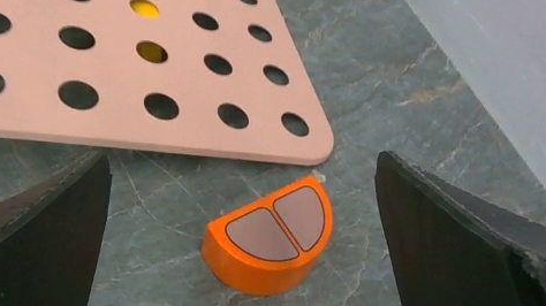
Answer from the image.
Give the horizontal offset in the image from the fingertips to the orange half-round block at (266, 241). 10 mm to the right
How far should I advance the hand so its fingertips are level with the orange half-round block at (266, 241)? 16 mm
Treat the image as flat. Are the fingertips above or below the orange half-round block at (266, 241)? above
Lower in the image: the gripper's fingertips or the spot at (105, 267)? the spot at (105, 267)
